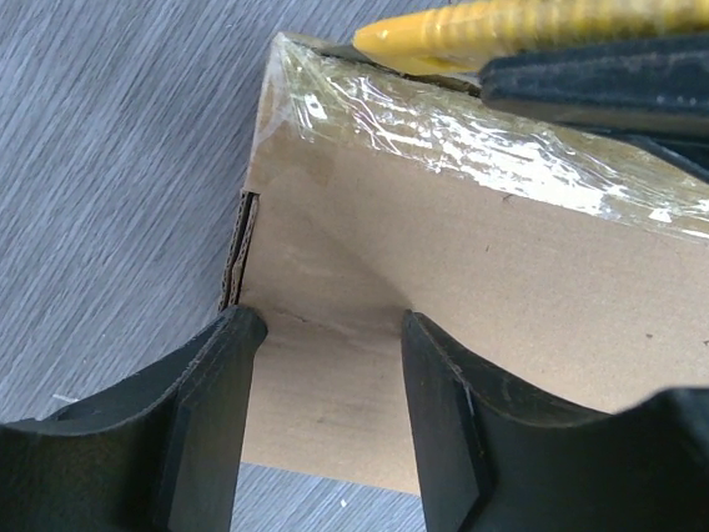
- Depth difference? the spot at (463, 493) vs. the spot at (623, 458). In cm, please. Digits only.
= 3.7
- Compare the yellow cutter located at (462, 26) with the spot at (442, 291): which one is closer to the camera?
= yellow cutter located at (462, 26)
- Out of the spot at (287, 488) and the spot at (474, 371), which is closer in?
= spot at (474, 371)
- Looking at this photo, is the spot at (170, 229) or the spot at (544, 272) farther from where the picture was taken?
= spot at (170, 229)
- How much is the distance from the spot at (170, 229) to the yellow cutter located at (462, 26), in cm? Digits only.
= 12.2
